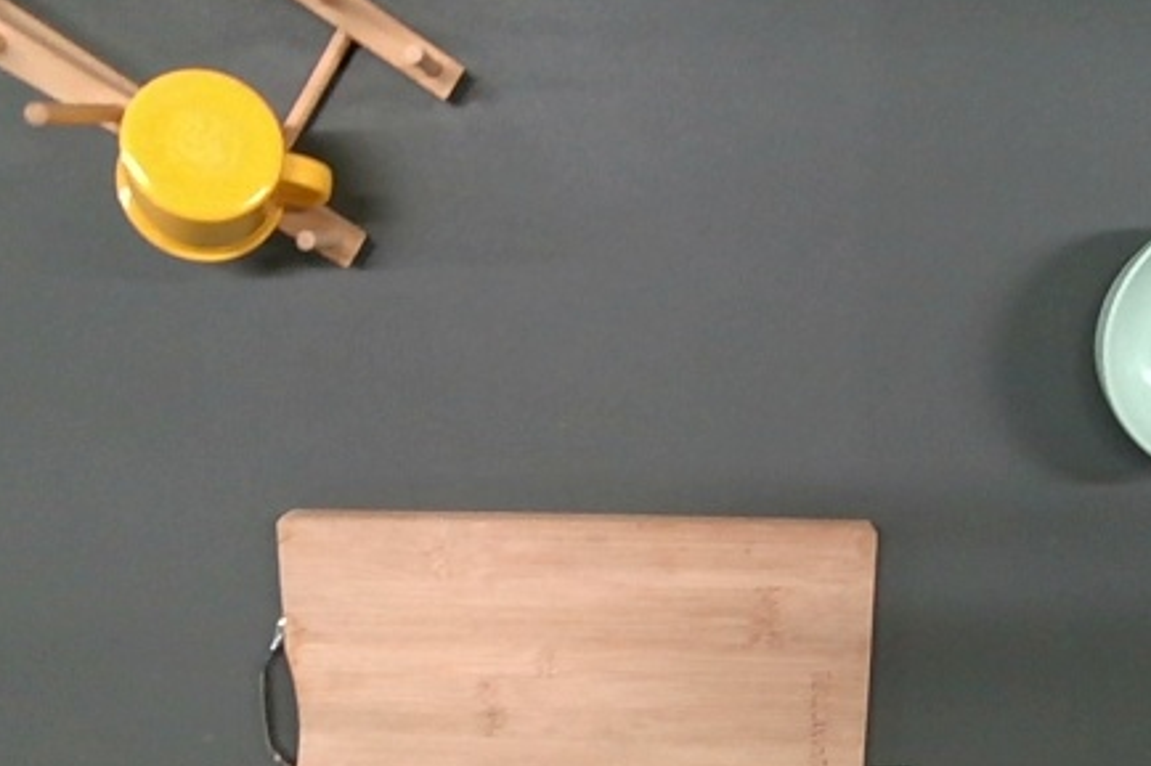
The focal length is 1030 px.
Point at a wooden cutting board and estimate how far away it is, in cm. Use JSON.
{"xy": [558, 709], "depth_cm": 58.5}
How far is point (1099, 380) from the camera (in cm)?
54.8
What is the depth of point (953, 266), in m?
0.54
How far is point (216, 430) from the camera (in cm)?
57.4
